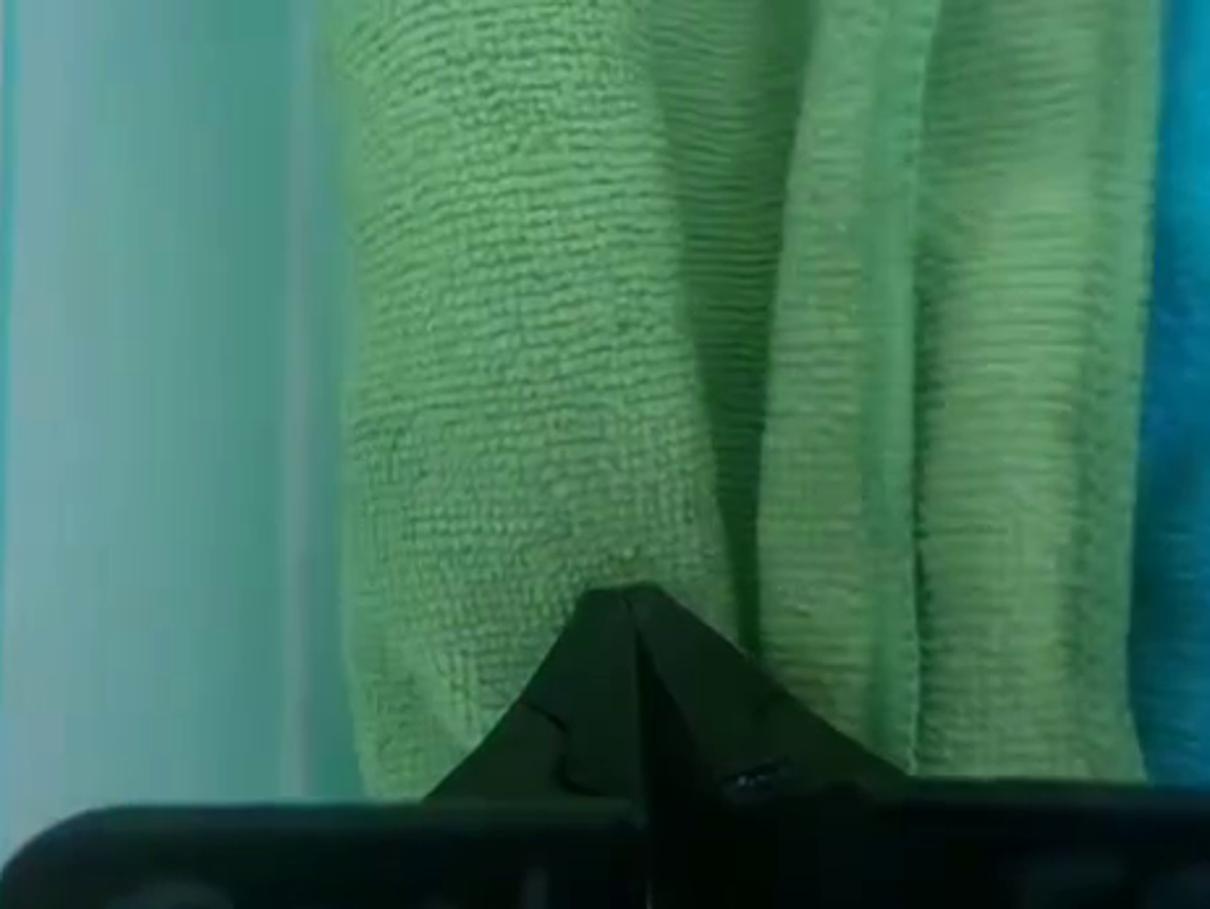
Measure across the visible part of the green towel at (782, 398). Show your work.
Physical span ≈ 10.9 cm
Edge pixels: (349, 398), (1135, 398)
Span in the image = 1135 - 349 = 786 px
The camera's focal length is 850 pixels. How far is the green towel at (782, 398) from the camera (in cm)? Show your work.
Distance = focal length · physical span / span in the image = 850 · 10.9 / 786 = 11.8 cm
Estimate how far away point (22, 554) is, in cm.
15.5
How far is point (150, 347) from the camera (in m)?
0.15
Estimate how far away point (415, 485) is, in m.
0.11
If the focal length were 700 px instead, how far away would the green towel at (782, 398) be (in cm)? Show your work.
Distance = focal length · physical span / span in the image = 700 · 10.9 / 786 = 9.7 cm
